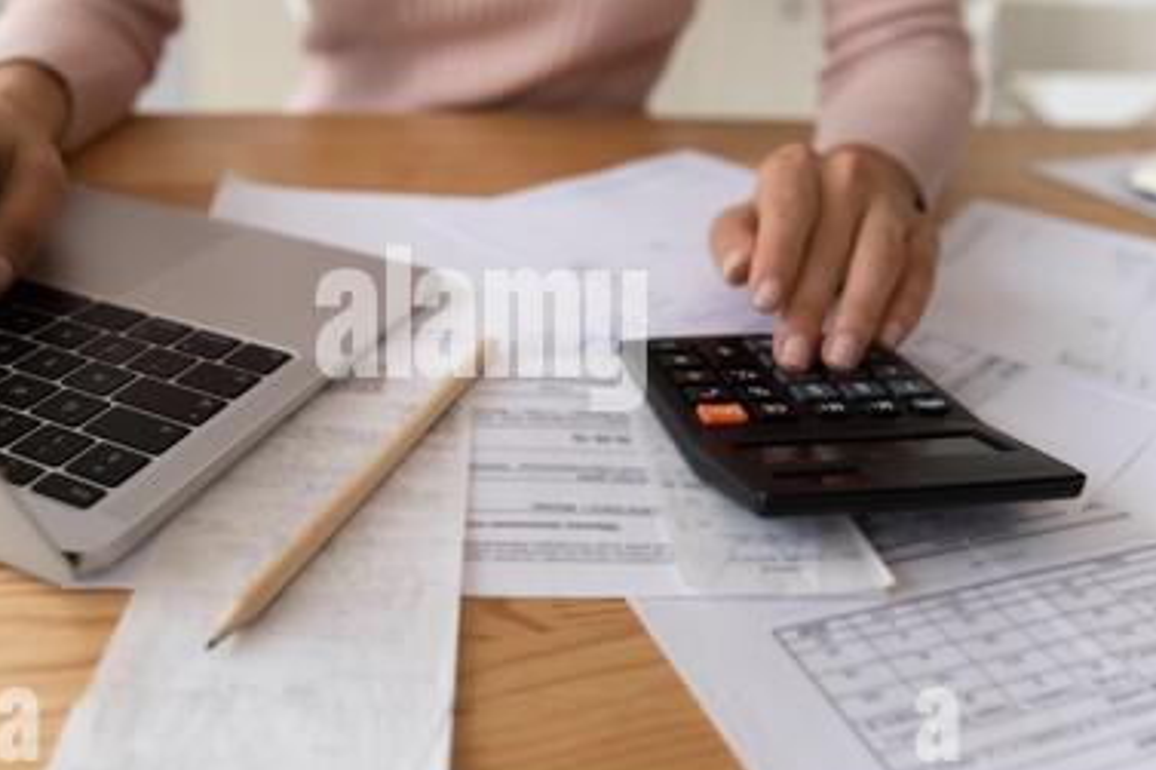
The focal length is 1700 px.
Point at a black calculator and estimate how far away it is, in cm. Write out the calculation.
Location: (832, 434)
Edge pixels: (623, 354), (1083, 483)
Apparent size = √((1083 − 623)² + (483 − 354)²) = 478 px
Actual size ≈ 17.5 cm
Depth = focal length × actual size / apparent size = 1700 × 17.5 / 478 = 62.2 cm
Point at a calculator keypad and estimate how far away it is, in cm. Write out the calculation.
Location: (783, 394)
Edge pixels: (651, 363), (949, 403)
Apparent size = √((949 − 651)² + (403 − 363)²) = 301 px
Actual size ≈ 11.5 cm
Depth = focal length × actual size / apparent size = 1700 × 11.5 / 301 = 65.0 cm
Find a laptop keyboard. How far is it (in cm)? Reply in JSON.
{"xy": [65, 378], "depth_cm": 63.0}
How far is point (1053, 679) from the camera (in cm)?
54.6
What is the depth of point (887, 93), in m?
0.937
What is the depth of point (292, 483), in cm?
60.9
